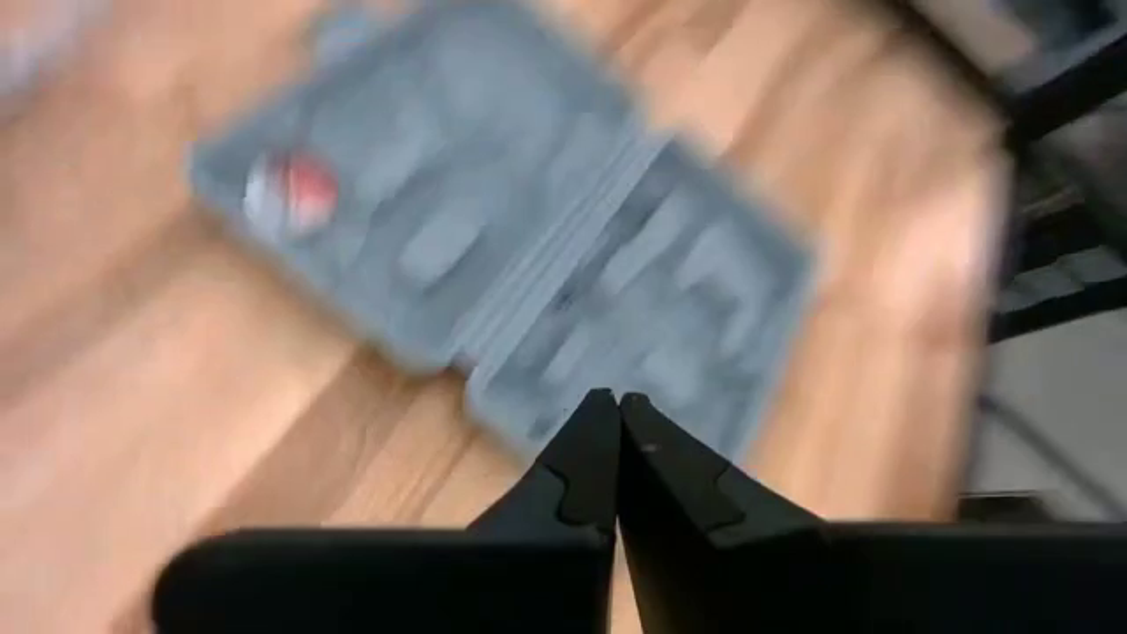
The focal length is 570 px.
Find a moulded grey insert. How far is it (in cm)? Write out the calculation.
Pixel: (666, 317)
Edges: (569, 272), (755, 420)
Apparent span = sqrt((755 - 569)**2 + (420 - 272)**2) = 238 px
Physical span ~ 11.2 cm
Depth = focal length * physical span / apparent span = 570 * 11.2 / 238 = 26.8 cm
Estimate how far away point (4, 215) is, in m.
0.187
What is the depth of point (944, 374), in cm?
35.2
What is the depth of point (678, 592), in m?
0.065
